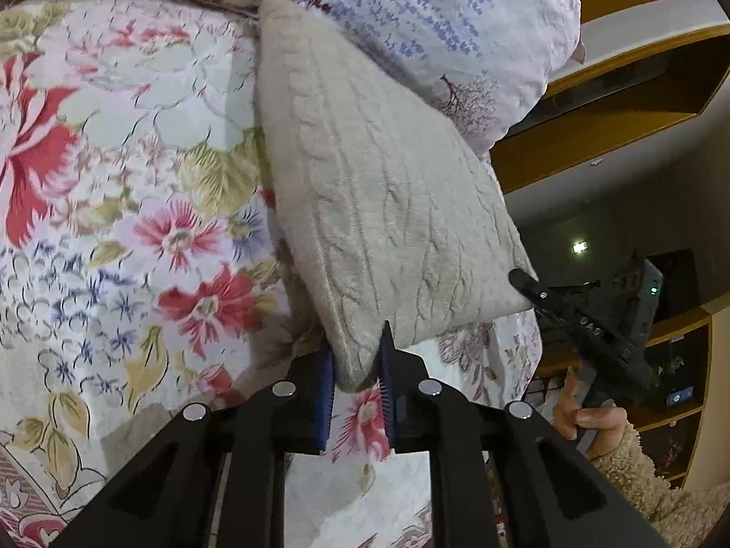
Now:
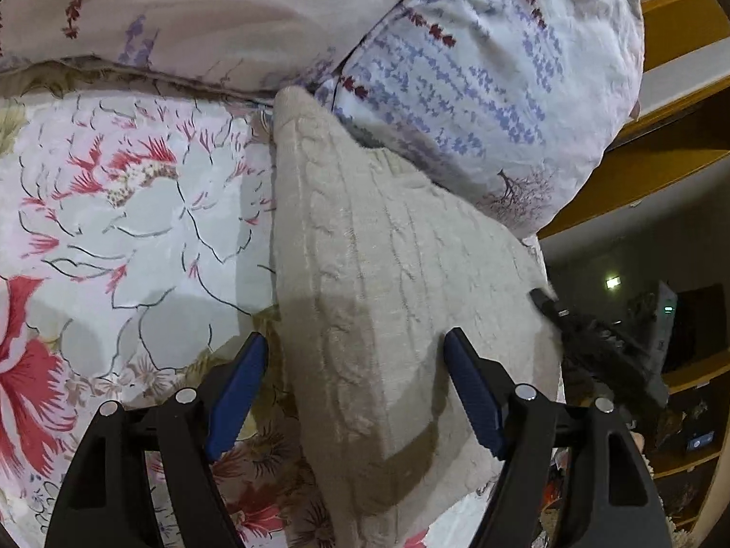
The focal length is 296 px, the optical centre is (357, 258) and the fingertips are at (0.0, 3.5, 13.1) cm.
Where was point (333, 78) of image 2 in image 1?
[305, 1]
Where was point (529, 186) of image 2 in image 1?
[471, 94]
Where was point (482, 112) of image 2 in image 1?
[422, 24]
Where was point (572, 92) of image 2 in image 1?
[502, 17]
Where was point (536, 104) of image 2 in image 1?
[468, 22]
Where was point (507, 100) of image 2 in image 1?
[443, 16]
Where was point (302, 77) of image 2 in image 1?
out of view
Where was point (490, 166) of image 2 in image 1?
[433, 70]
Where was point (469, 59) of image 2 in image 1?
out of view
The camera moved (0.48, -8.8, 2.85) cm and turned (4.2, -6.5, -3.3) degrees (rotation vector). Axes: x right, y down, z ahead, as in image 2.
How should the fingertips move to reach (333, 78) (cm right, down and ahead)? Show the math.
In image 1: (305, 1)
Lens distortion: too large to triangulate
Depth by eye ≈ 16.3 cm
Right of the camera ≈ -1.5 cm
Down from the camera ≈ -11.4 cm
From the fingertips = (right, down, depth) − fingertips = (-1.5, -11.4, 16.3) − (0.0, 3.5, 13.1) = (-1.5, -14.9, 3.2) cm
Would closing now pinch that exact spot? no
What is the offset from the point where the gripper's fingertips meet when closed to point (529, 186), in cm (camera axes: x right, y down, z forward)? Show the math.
In image 1: (471, 94)
Lens distortion: too large to triangulate
Depth by eye ≈ 25.0 cm
Right of the camera ≈ 16.9 cm
Down from the camera ≈ -7.1 cm
From the fingertips = (right, down, depth) − fingertips = (16.9, -7.1, 25.0) − (0.0, 3.5, 13.1) = (16.9, -10.6, 11.9) cm
Would closing now pinch that exact spot? no
